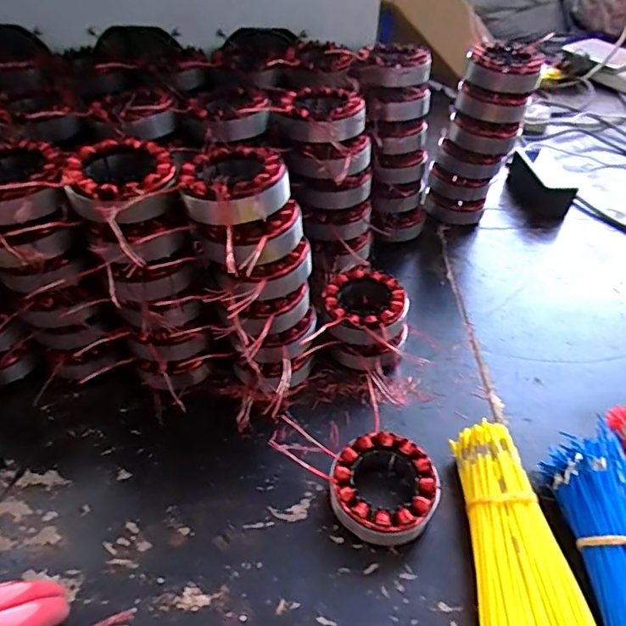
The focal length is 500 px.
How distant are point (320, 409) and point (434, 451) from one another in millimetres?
118

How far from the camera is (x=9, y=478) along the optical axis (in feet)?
1.460

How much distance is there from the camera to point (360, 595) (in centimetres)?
37.9

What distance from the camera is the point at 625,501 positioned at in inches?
15.49

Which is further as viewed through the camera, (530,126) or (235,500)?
(530,126)

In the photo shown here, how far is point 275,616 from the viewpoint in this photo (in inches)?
14.46

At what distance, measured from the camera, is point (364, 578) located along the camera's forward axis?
15.30 inches

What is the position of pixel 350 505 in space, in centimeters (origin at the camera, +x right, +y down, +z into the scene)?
(3.0, 15.5, 39.9)

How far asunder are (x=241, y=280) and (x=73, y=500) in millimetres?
243

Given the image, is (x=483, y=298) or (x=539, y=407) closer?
(x=539, y=407)

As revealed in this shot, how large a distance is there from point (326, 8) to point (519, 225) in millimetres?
409

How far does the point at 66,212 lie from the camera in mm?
390

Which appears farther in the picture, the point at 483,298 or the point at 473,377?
the point at 483,298

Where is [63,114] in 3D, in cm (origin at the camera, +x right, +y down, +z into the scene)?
(-24.6, -19.5, 48.9)

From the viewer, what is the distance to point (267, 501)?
433 millimetres

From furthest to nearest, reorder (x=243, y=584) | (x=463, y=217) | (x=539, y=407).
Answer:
1. (x=463, y=217)
2. (x=539, y=407)
3. (x=243, y=584)

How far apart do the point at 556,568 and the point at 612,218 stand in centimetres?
59.4

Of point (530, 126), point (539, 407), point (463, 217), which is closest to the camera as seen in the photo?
point (539, 407)

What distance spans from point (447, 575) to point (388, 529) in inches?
2.43

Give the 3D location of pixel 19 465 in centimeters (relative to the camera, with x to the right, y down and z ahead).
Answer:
(-26.8, 13.9, 45.5)

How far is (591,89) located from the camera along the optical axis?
3.553ft

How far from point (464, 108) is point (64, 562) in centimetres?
64.1

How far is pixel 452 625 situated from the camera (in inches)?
14.39
